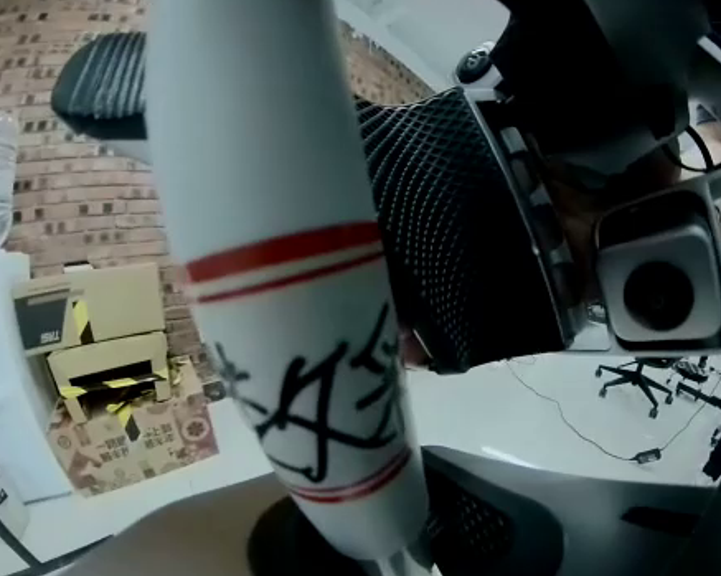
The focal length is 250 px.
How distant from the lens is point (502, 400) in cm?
126.6

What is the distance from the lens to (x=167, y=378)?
738 millimetres

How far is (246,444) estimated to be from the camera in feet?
3.106

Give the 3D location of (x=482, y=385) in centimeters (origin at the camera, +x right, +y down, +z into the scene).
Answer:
(80.8, 64.9, 145.4)

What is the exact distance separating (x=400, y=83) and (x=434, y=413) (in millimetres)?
2533

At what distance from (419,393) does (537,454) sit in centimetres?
73.3

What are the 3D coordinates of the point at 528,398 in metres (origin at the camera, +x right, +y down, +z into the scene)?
(1.047, 0.689, 1.250)

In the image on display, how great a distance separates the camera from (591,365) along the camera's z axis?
1.610m

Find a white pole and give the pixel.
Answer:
[291,231]

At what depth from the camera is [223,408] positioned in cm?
117.7

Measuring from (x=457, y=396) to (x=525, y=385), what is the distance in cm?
56.2

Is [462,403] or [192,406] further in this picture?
[462,403]

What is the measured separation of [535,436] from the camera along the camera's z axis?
0.915 meters

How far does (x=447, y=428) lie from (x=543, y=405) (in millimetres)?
693

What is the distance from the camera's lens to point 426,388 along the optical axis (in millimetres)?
1439

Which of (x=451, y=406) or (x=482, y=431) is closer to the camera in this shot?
(x=482, y=431)

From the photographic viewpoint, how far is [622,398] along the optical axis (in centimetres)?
107.1
